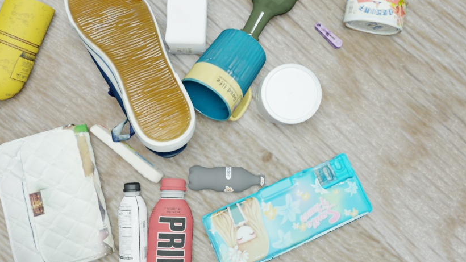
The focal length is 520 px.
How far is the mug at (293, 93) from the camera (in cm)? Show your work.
Endpoints: (257, 93), (322, 93)
Actual size ≈ 9.1 cm
Size in pixels = 322 − 257 = 65 px
Distance = focal length × actual size / size in pixels = 520 × 9.1 / 65 = 72.8 cm
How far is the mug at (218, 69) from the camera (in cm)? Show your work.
Endpoints: (255, 39), (199, 112)
Actual size ≈ 13.0 cm
Size in pixels = √((255 − 199)² + (112 − 39)²) = 92 px
Distance = focal length × actual size / size in pixels = 520 × 13.0 / 92 = 73.5 cm
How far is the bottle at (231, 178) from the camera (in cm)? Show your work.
Endpoints: (188, 177), (265, 180)
Actual size ≈ 11.1 cm
Size in pixels = √((265 − 188)² + (180 − 177)²) = 77 px
Distance = focal length × actual size / size in pixels = 520 × 11.1 / 77 = 75.0 cm
